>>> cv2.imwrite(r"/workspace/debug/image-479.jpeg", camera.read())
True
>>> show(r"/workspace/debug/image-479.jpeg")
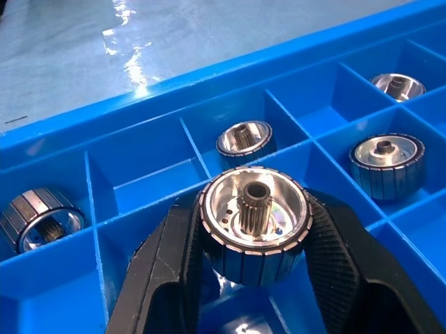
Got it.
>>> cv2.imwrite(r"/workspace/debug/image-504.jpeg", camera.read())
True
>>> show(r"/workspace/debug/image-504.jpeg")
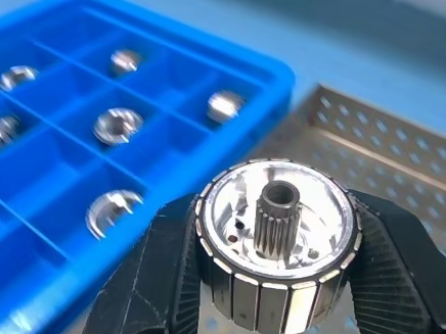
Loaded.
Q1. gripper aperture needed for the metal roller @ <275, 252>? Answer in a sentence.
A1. To fit around the metal roller @ <275, 252>, the fingers should spread 3.1 centimetres.

